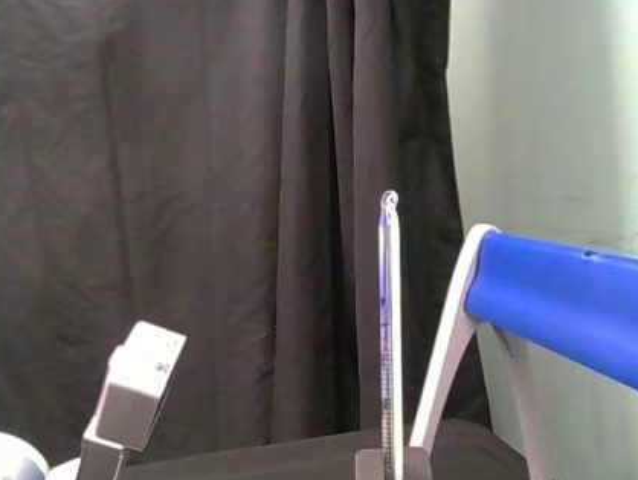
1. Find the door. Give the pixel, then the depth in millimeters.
This photo doesn't show any door.
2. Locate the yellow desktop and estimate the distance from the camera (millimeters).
I can't see the yellow desktop here.
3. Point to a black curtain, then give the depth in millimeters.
(90, 103), 1189 mm
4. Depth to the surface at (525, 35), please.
1030 mm.
